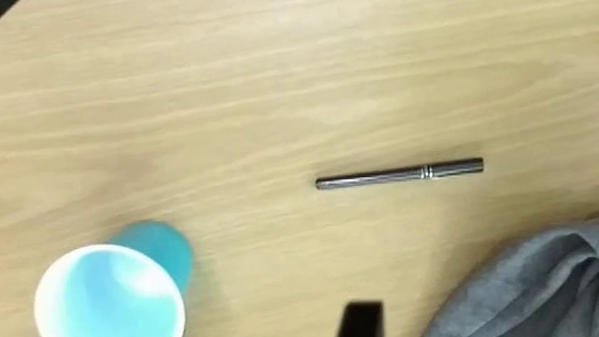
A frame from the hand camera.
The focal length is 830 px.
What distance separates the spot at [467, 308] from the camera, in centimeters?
I'd say 65.5 centimeters.
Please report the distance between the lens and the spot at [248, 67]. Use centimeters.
Somewhere near 65.6 centimeters.
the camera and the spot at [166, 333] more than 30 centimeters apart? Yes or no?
yes
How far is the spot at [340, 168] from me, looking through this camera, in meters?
Maybe 0.670 meters.
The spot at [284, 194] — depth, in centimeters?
Estimated at 67.8 centimeters.
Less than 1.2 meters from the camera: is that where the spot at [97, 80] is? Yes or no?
yes
